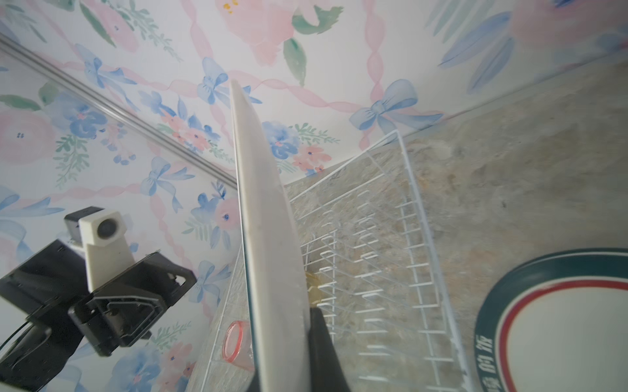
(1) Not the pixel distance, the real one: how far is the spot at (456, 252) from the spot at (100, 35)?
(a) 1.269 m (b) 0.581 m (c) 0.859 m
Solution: c
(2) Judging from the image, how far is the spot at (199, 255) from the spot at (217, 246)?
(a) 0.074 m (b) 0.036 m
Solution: a
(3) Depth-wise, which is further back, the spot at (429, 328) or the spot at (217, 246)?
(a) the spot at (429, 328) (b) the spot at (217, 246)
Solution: b
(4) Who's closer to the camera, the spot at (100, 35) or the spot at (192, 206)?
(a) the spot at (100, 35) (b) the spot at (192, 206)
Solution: a
